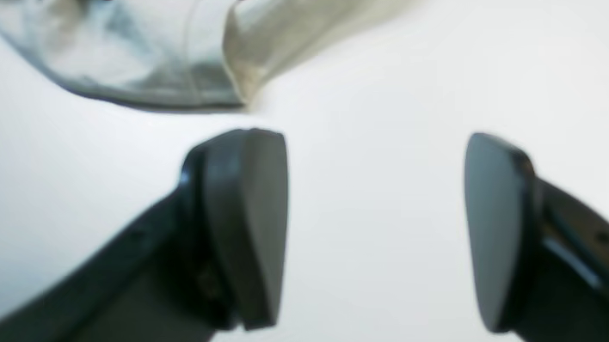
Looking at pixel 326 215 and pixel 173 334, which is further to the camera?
pixel 326 215

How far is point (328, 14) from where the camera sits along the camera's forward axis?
0.248m

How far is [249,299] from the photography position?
0.089 meters

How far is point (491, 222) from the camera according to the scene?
0.090 m

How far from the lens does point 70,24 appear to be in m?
0.264

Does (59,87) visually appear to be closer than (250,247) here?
No

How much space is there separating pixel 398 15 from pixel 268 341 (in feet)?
0.569

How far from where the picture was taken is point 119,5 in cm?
24.7

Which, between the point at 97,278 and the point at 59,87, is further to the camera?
the point at 59,87

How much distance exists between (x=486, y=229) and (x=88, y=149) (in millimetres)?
201

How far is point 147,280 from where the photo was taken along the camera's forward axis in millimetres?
76

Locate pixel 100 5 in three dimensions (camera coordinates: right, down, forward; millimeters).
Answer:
(-102, -84, 264)

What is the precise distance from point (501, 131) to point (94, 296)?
20.0 cm

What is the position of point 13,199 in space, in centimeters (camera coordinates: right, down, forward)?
(-12.9, 1.4, 23.3)

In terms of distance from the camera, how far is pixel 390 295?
0.657 ft

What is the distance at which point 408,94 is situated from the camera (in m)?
0.232

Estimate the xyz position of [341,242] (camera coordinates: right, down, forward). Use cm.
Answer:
(1.7, 3.2, 21.1)

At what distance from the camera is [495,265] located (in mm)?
86

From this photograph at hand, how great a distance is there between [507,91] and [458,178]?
0.054 meters

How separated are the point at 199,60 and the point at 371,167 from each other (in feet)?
0.305

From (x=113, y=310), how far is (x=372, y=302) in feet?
0.483
